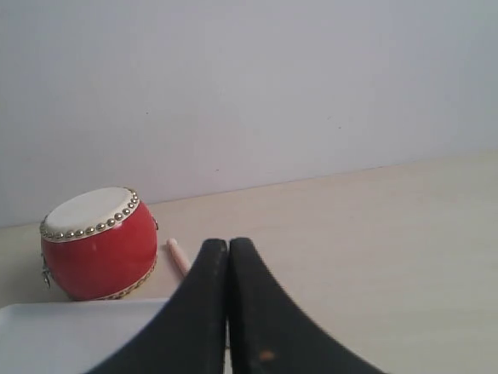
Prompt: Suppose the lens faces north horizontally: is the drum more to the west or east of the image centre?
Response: west

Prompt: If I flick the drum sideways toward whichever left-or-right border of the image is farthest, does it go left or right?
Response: right

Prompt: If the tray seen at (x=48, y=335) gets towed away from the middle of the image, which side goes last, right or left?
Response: right

